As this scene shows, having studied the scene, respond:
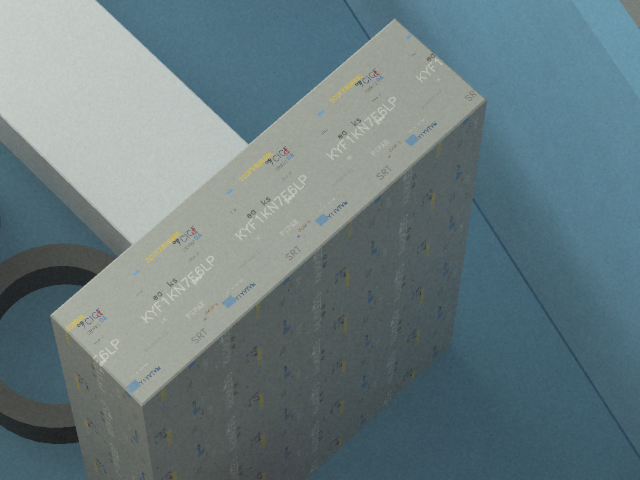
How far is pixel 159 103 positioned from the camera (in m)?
1.319

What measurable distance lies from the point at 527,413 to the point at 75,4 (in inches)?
12.74

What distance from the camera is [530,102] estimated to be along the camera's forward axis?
1.336 metres

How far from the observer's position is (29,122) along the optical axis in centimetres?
131.4

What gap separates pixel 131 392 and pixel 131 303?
0.038 m

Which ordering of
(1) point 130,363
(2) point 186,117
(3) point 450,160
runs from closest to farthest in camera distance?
(1) point 130,363
(3) point 450,160
(2) point 186,117

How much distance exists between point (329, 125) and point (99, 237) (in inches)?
12.04

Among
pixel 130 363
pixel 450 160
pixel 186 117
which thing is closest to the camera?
pixel 130 363

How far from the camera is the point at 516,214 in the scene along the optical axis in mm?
1452

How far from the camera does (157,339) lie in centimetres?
101.0

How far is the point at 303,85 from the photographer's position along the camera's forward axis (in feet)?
4.490

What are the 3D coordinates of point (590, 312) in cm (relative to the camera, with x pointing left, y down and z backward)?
(-15.1, 4.1, -140.9)

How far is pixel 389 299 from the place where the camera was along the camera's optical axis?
3.798 feet

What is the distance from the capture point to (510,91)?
4.456 ft

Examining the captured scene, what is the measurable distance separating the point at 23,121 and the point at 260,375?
11.25 inches

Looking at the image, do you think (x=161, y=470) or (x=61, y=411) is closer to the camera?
(x=161, y=470)

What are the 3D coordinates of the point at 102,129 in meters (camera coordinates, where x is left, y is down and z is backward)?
(0.113, -0.058, -1.312)

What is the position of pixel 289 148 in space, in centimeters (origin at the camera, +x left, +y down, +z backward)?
(1.3, -3.8, -104.6)

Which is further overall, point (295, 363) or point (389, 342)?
point (389, 342)

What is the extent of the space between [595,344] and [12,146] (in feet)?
1.145

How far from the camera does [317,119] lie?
1052mm

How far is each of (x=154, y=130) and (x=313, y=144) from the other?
27.9 cm
